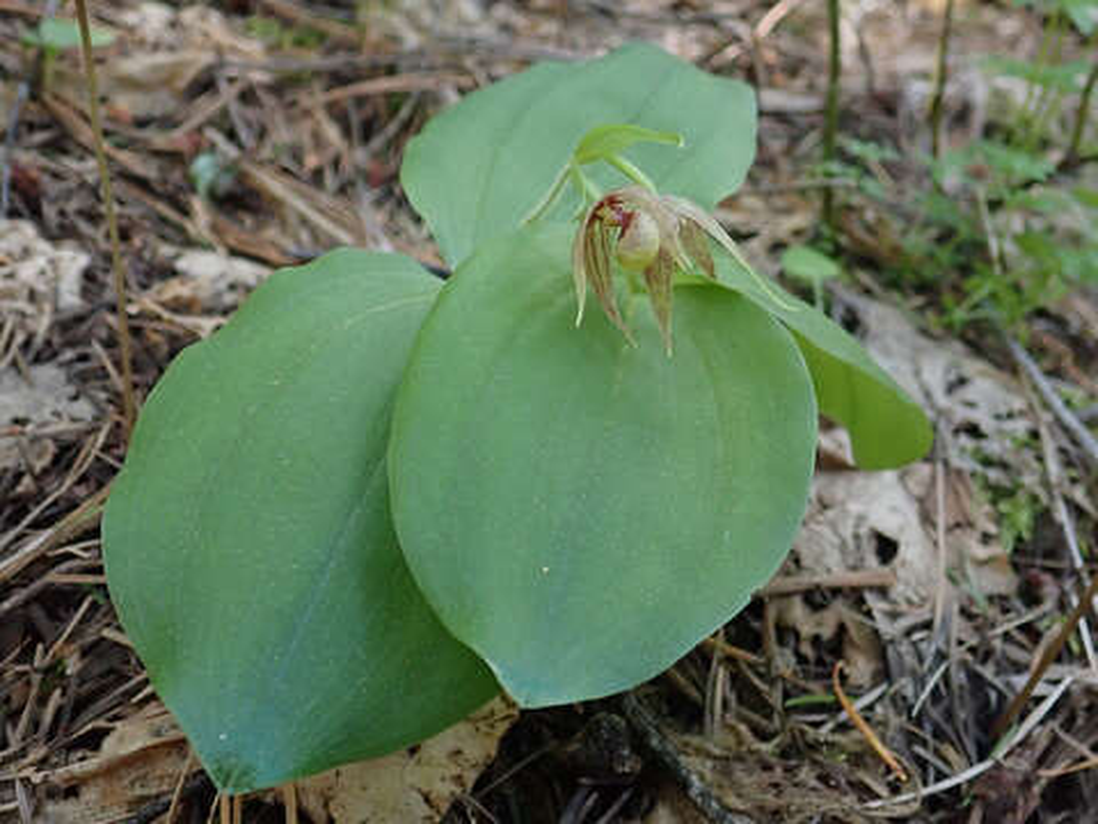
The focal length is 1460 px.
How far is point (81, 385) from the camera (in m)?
0.337
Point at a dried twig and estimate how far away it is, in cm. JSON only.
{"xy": [984, 763], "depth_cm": 30.3}
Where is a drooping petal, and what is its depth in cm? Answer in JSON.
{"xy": [605, 273], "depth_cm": 26.1}
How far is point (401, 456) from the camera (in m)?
0.246
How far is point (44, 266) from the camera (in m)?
0.359
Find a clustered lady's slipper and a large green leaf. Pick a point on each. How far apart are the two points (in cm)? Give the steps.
Clustered lady's slipper: pixel (643, 248), depth ~ 25.7 cm
Large green leaf: pixel (287, 534), depth ~ 25.5 cm
Gap in the image plane ~ 8.0 cm
Depth gap = 25.7 - 25.5 = 0.2 cm
Straight-line distance = sqrt(gap in the image plane**2 + depth gap**2) = sqrt(8.0**2 + 0.2**2) = 8.0 cm
